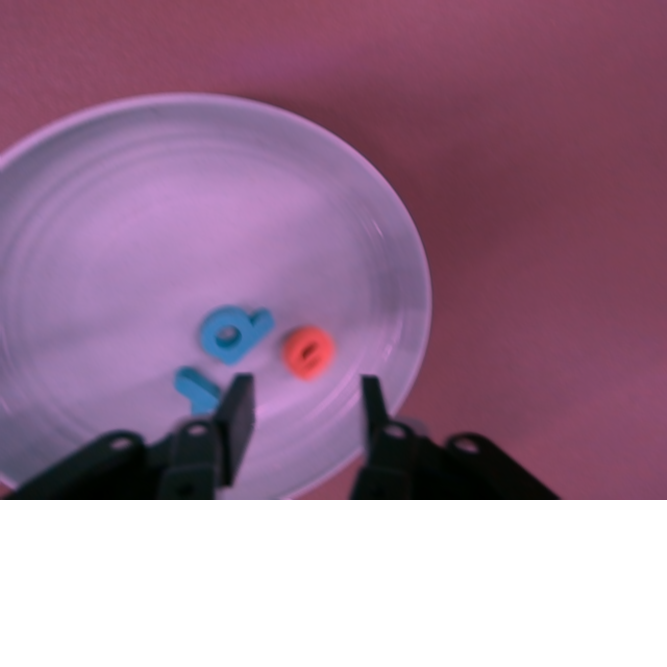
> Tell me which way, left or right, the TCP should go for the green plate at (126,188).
Left
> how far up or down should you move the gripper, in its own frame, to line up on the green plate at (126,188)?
8.5 cm up
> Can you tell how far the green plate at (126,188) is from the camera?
15.8 cm
